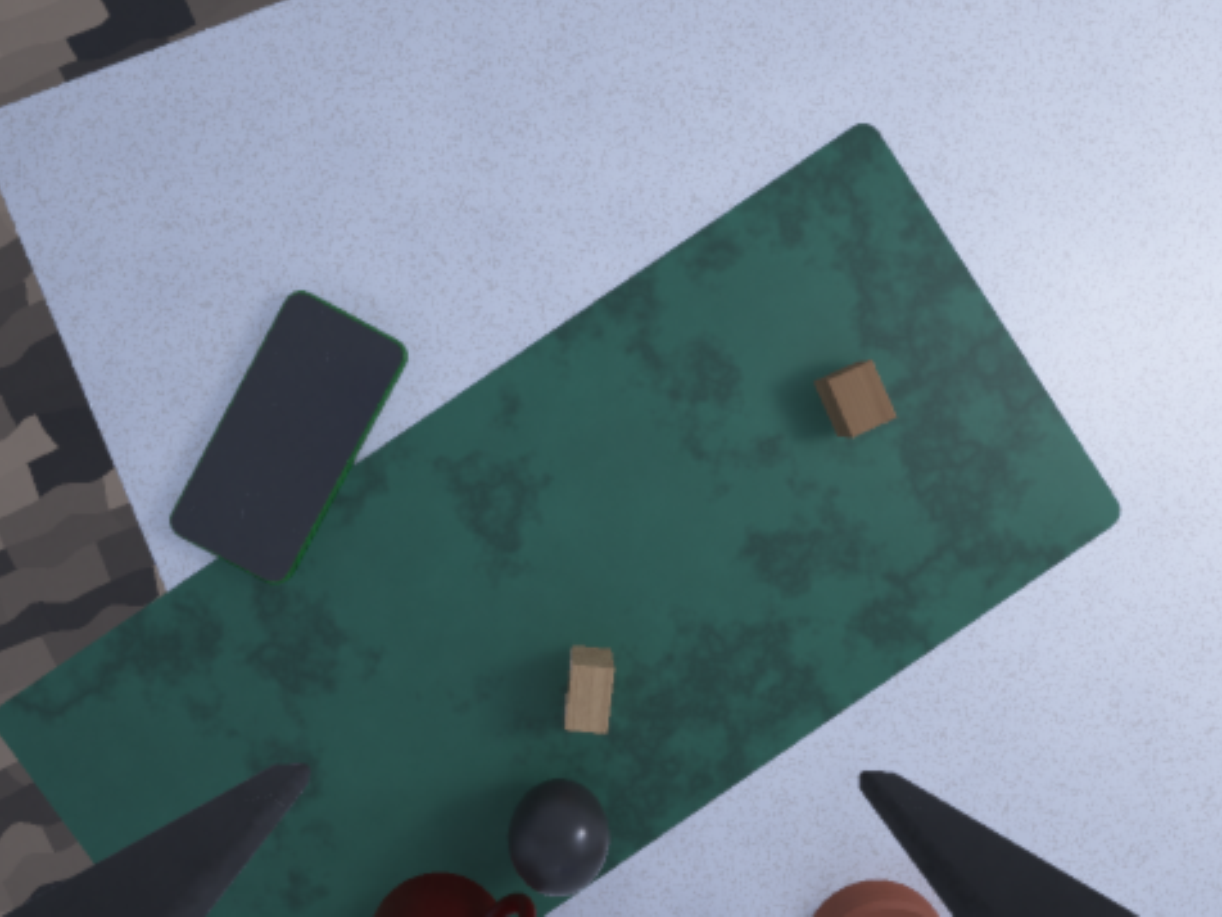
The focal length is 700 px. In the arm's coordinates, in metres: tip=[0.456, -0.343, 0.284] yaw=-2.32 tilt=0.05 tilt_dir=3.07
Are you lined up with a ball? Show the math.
Ball: pixel (558, 836)
Where the gripper would land: (572, 497)
Gap right in the picture ≈ -0.005 m
Gap up in the picture ≈ -0.170 m
Picture right, in the arm's axes = (cos(yaw), sin(yaw)) = (cos(-2.32), sin(-2.32)) = (-0.681, -0.732)
Picture up, in the arm's axes = (-sin(yaw), cos(yaw)) = (0.732, -0.681)
Move = gap right · picture right + gap up · picture up = -0.005 · (-0.681, -0.732) + (-0.170) · (0.732, -0.681) = (-0.121, 0.119) m
New position = tip + move = (0.456, -0.343) + (-0.121, 0.119) = (0.335, -0.224) m
Distance to move = √((-0.121)² + 0.119²) = 0.170 m
Lined up (within 0.02 m)? 0.170 ≥ 0.02, so no
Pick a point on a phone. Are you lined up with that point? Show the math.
Phone: pixel (288, 437)
Where the gripper would land: (572, 497)
Gap right in the picture ≈ -0.162 m
Gap up in the picture ≈ 0.033 m
Picture right, in the arm's axes = (cos(yaw), sin(yaw)) = (cos(-2.32), sin(-2.32)) = (-0.681, -0.732)
Picture up, in the arm's axes = (-sin(yaw), cos(yaw)) = (0.732, -0.681)
Move = gap right · picture right + gap up · picture up = -0.162 · (-0.681, -0.732) + 0.033 · (0.732, -0.681) = (0.134, 0.096) m
New position = tip + move = (0.456, -0.343) + (0.134, 0.096) = (0.590, -0.247) m
Distance to move = √(0.134² + 0.096²) = 0.165 m
Lined up (within 0.02 m)? 0.165 ≥ 0.02, so no
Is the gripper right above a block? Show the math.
Block: pixel (589, 689)
Where the gripper would land: (572, 497)
Gap right in the picture ≈ 0.010 m
Gap up in the picture ≈ -0.102 m
Picture right, in the arm's axes = (cos(yaw), sin(yaw)) = (cos(-2.32), sin(-2.32)) = (-0.681, -0.732)
Picture up, in the arm's axes = (-sin(yaw), cos(yaw)) = (0.732, -0.681)
Move = gap right · picture right + gap up · picture up = 0.010 · (-0.681, -0.732) + (-0.102) · (0.732, -0.681) = (-0.081, 0.062) m
New position = tip + move = (0.456, -0.343) + (-0.081, 0.062) = (0.375, -0.281) m
Distance to move = √((-0.081)² + 0.062²) = 0.102 m
Lined up (within 0.02 m)? 0.102 ≥ 0.02, so no
